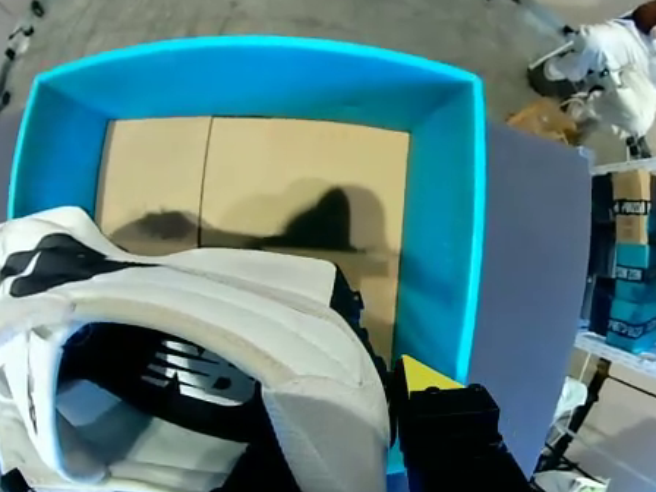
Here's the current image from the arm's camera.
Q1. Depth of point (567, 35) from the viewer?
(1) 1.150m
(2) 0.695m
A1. 1

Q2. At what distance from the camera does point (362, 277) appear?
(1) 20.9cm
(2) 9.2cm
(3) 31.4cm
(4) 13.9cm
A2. 3

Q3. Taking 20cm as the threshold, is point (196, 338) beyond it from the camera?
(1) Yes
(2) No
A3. 2

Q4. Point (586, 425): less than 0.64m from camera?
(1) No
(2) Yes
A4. 1

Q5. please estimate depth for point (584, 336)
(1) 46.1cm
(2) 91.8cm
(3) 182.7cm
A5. 2

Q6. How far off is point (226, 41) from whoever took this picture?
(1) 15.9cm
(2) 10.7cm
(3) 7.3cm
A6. 1

